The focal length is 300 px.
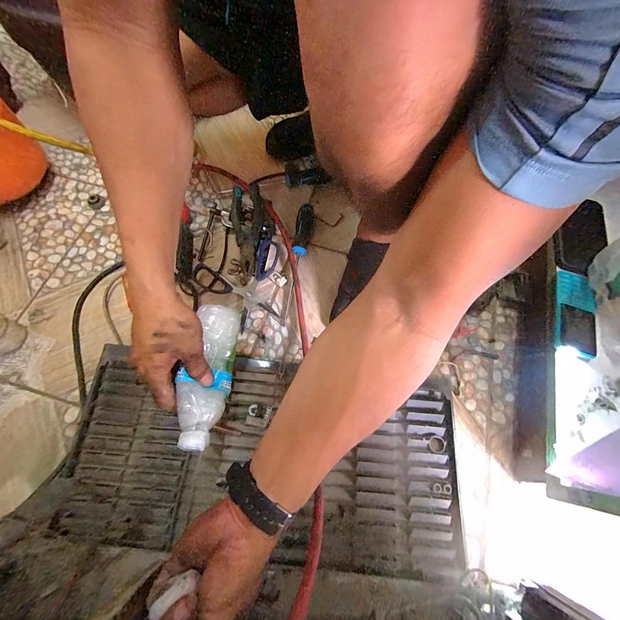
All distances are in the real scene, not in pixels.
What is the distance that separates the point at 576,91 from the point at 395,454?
438mm

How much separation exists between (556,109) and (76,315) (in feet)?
2.10

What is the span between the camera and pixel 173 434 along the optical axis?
1.407 ft

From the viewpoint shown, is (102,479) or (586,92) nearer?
(586,92)

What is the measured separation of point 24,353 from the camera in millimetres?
483

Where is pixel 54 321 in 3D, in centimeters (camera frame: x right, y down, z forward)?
(-43.3, 2.0, 50.4)

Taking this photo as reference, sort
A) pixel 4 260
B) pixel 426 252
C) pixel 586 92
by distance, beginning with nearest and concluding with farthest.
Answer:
pixel 586 92
pixel 426 252
pixel 4 260

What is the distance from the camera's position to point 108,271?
0.54 meters

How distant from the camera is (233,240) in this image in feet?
1.92

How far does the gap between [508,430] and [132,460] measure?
56.2 cm

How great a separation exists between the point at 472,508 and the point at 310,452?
1.083 ft

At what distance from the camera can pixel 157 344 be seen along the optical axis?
0.976 ft

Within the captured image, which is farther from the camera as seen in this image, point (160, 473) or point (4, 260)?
point (4, 260)

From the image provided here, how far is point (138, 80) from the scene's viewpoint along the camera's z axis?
0.27 metres

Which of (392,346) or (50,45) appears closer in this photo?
(392,346)

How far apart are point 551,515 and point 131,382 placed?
3.271 ft

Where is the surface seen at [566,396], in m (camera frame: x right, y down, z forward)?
(0.332, 0.112, 0.386)

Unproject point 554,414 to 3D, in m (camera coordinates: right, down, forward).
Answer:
(0.311, 0.133, 0.380)

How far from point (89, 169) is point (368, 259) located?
621mm

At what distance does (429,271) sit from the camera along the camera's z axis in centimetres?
21.3

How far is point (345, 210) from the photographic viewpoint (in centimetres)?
61.2

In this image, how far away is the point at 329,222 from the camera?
610mm

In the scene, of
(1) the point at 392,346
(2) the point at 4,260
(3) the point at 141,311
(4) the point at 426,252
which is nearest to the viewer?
(4) the point at 426,252
